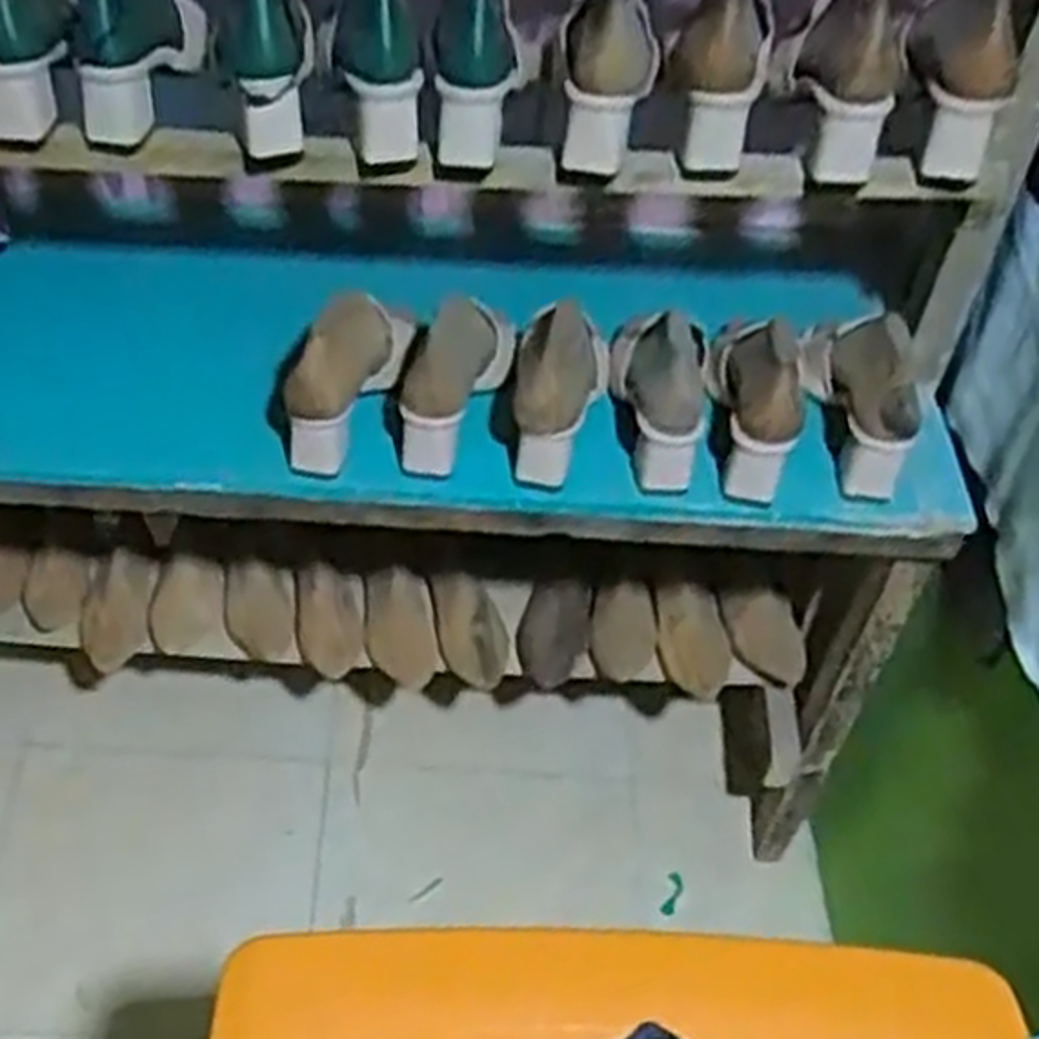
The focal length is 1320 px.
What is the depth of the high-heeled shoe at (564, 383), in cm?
122.0
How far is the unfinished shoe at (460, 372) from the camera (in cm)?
124.3
